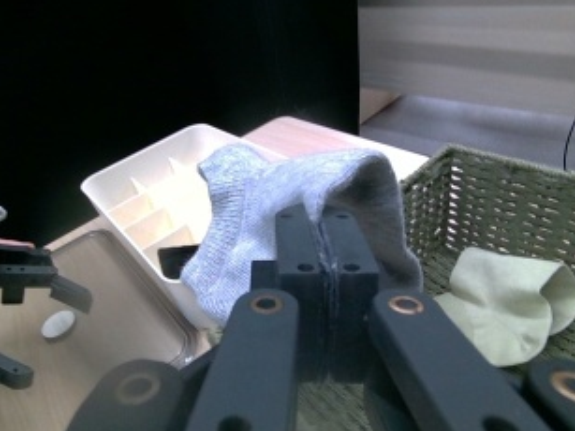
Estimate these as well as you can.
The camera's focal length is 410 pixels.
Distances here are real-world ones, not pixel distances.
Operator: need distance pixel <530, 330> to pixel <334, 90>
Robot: about 125 cm
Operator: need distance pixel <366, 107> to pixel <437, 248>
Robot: about 181 cm
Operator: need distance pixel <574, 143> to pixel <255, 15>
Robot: about 128 cm
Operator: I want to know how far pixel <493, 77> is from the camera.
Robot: about 147 cm
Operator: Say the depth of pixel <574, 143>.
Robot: about 156 cm
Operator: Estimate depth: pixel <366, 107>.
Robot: about 210 cm
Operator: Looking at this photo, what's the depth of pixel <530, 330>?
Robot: about 30 cm
